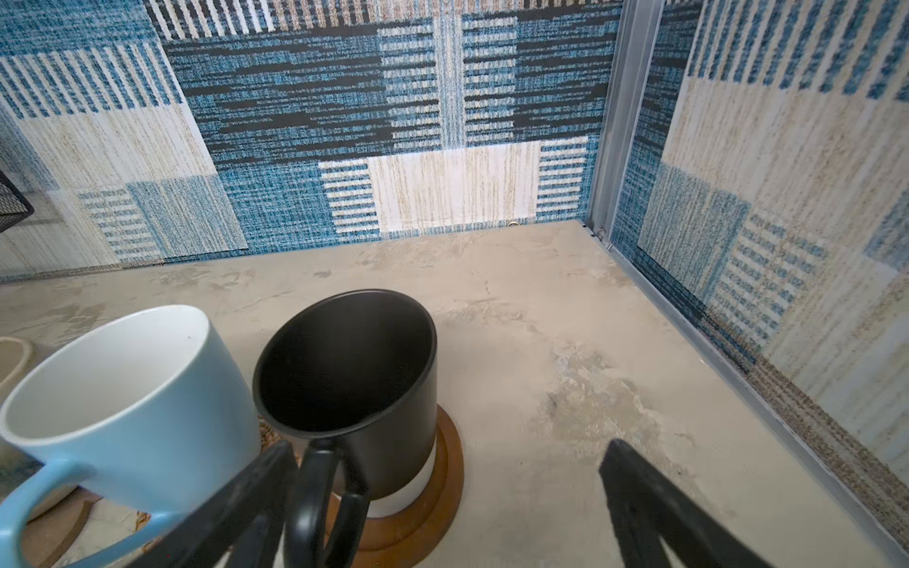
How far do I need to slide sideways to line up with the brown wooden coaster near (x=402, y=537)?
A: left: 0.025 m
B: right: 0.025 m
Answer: A
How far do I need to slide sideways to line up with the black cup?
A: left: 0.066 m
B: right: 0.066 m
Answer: A
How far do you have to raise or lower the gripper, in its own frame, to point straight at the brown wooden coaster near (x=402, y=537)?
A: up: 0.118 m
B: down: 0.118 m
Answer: B
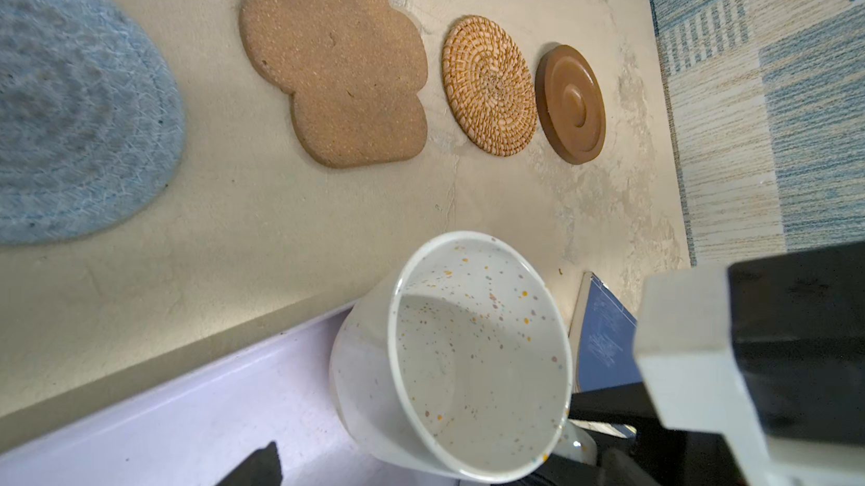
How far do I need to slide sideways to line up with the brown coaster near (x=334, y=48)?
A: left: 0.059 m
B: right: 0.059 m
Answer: A
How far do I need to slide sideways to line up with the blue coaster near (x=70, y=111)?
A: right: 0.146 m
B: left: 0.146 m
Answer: B
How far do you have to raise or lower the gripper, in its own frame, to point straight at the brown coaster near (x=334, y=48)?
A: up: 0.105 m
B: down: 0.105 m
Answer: A
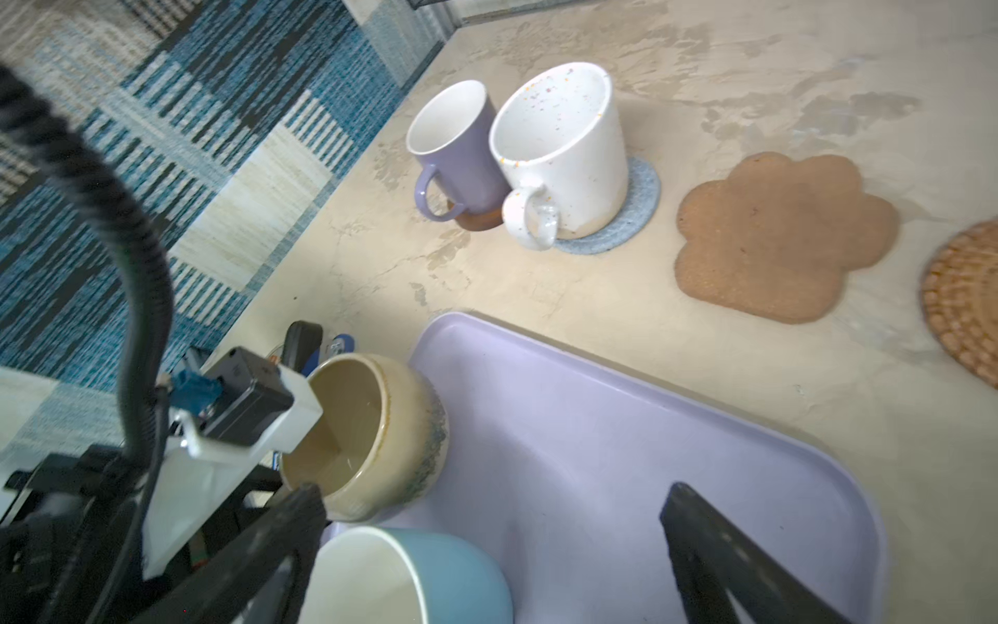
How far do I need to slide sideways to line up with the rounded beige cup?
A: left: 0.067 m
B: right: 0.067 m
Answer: A
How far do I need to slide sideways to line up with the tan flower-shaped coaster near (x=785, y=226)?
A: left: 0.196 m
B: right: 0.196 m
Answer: B
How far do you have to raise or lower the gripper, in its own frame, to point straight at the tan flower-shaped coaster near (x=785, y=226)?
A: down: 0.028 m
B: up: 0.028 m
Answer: B
